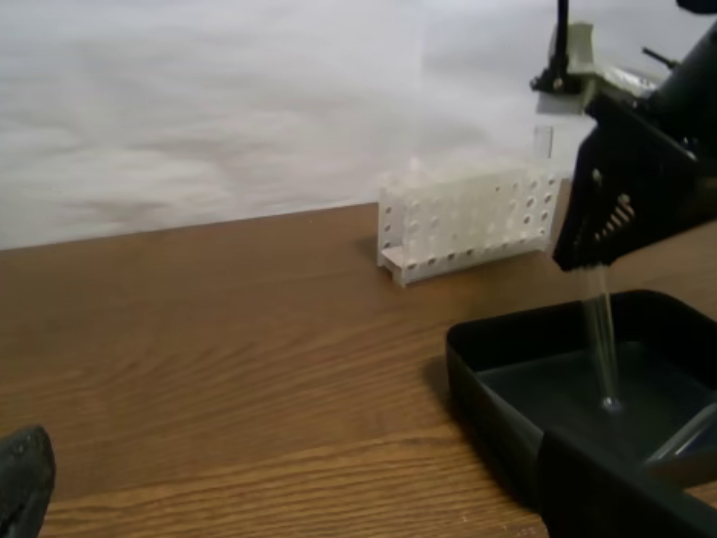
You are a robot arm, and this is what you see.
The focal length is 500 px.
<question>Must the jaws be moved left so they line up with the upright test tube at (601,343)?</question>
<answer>No</answer>
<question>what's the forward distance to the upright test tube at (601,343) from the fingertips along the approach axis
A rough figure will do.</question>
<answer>The upright test tube at (601,343): 0.24 m.</answer>
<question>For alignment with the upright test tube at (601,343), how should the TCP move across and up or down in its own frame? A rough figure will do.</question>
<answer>Move 0.21 m to the right and 0.13 m down.</answer>
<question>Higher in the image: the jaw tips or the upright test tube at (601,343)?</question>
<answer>In the image, the upright test tube at (601,343) appears higher than the jaw tips.</answer>
